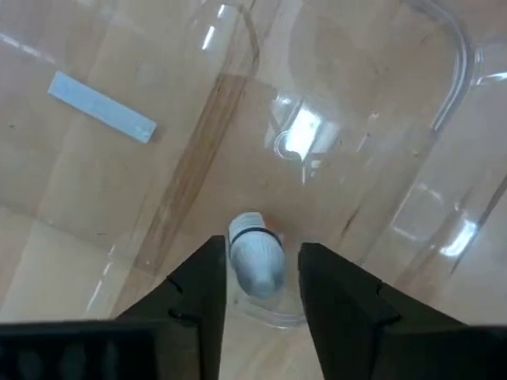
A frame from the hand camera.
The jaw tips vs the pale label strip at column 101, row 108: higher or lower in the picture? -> lower
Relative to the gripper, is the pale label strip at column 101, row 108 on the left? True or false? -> true
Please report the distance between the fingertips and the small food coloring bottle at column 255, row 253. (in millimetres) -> approx. 7 mm
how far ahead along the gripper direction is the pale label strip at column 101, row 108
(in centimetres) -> approx. 3.5 cm
